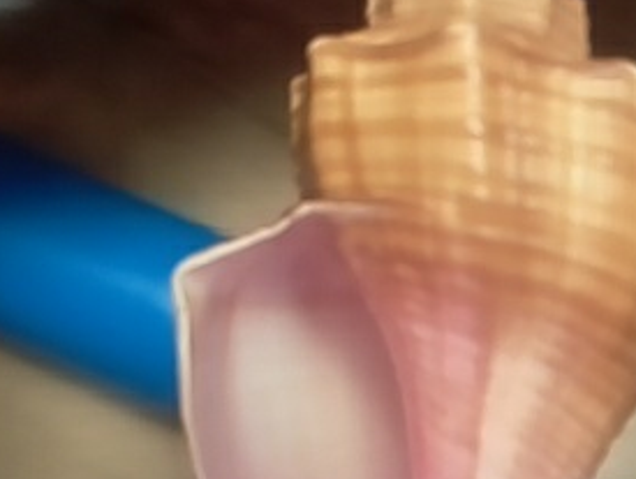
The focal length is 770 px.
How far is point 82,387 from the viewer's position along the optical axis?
0.495 feet

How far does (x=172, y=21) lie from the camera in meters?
0.172

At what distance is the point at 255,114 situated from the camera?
0.545 ft

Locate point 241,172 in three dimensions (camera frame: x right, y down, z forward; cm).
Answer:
(-1.6, -1.4, 16.3)

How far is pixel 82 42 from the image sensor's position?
0.561 feet

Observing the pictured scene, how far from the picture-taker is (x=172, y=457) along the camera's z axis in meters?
0.147

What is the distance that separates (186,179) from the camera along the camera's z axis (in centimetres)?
16.3

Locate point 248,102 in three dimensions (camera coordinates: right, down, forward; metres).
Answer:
(-0.015, -0.029, 0.167)

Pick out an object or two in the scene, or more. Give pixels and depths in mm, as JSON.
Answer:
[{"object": "bottle", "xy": [17, 255], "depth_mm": 137}]

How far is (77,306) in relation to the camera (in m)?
0.134

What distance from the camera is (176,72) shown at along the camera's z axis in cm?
16.9
